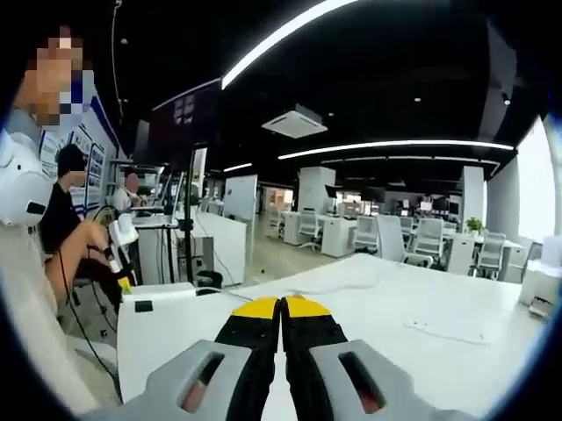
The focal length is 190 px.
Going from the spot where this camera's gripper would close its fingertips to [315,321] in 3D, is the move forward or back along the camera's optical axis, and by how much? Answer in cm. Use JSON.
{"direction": "back", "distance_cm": 5.0}

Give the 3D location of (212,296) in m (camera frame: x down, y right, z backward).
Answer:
(0.238, -0.194, -0.464)

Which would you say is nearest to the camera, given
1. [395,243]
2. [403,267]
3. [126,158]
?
[403,267]

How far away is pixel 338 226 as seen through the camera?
11.417 feet

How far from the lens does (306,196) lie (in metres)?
4.860

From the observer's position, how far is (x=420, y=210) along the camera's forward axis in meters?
4.086

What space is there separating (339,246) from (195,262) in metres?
2.662

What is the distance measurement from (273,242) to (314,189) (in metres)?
1.724

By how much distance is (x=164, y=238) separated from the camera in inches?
59.77

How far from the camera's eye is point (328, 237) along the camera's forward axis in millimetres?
3629

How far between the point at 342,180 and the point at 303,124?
2.588m

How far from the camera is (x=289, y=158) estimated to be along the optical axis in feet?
16.066

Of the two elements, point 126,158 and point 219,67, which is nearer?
point 219,67

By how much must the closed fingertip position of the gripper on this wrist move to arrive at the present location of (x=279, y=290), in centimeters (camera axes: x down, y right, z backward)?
(19.1, -1.3, -42.8)

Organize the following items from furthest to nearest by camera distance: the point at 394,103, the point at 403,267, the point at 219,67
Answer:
the point at 394,103, the point at 219,67, the point at 403,267

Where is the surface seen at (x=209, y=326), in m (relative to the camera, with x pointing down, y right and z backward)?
(0.249, -0.155, -0.330)

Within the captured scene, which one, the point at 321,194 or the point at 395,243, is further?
the point at 321,194

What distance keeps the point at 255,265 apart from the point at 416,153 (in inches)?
181.33

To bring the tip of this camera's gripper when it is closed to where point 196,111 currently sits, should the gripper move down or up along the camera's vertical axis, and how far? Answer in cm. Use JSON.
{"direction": "up", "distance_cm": 55.6}

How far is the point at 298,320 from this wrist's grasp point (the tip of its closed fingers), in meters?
0.048

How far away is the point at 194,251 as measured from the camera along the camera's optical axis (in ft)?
6.229

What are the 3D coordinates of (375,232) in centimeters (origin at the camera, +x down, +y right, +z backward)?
(36.6, 178.4, -314.8)

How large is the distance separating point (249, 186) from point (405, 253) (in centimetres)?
202.4

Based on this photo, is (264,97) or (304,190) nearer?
(264,97)

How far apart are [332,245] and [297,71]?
10.254 ft

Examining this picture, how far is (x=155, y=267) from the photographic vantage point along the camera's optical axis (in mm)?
1466

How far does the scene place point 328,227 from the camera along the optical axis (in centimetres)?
363.6
